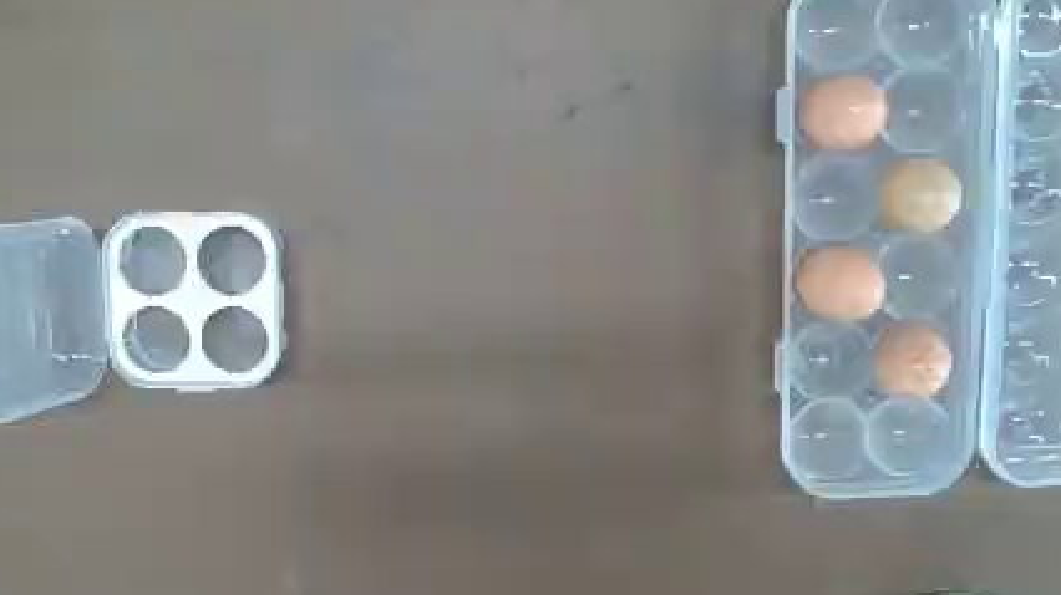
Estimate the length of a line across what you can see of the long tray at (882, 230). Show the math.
Real span ≈ 26.5 cm
Edge pixels: (1001, 1), (1001, 476)
Span in the image = 476 − 1 = 475 px
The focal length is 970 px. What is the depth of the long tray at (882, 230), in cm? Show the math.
Depth = focal length × real span ÷ span in the image = 970 × 26.5 ÷ 475 = 54.1 cm
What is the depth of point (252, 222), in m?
0.54
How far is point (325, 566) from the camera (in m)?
0.61
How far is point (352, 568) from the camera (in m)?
0.61
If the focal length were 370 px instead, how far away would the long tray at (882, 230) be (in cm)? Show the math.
Depth = focal length × real span ÷ span in the image = 370 × 26.5 ÷ 475 = 20.6 cm
